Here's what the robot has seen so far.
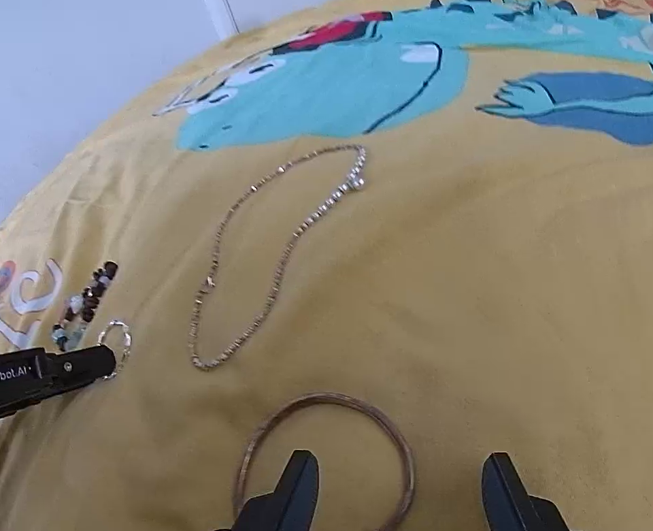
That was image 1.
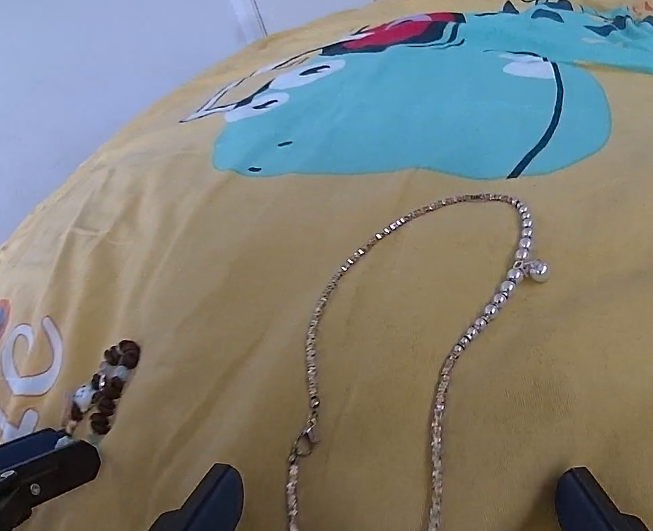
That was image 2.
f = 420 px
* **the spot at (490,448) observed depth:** 0.103 m
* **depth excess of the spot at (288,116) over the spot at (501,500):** 0.254 m
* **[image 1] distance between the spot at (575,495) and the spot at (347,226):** 0.164 m
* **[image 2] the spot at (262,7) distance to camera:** 1.862 m
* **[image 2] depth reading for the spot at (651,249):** 0.128 m
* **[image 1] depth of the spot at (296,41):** 0.620 m
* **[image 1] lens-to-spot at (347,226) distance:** 0.218 m
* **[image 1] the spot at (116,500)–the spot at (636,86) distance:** 0.435 m
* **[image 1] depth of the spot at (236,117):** 0.407 m
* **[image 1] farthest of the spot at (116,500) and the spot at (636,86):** The spot at (636,86)
